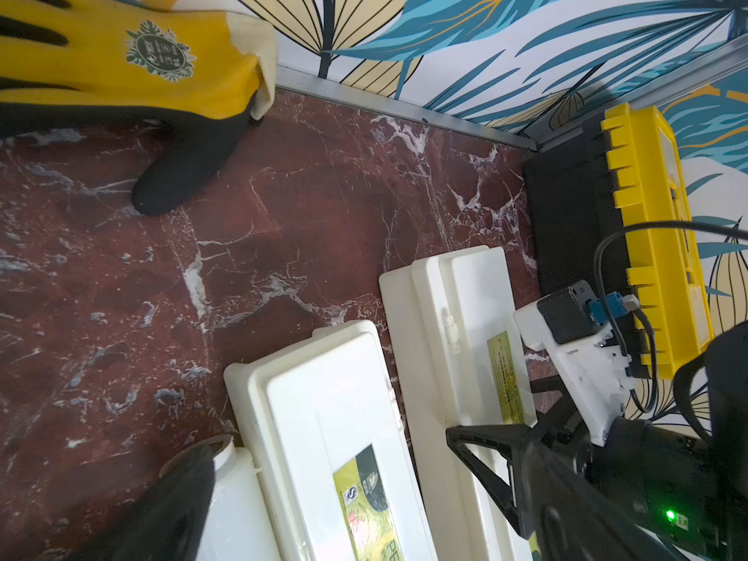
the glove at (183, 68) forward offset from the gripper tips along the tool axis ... 19 centimetres
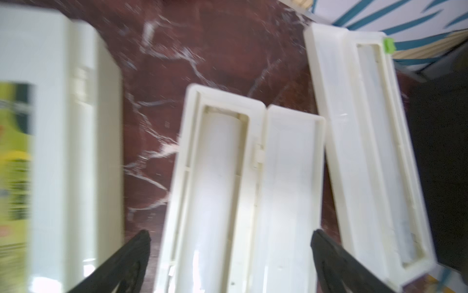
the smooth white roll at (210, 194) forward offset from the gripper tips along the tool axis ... 7 centimetres
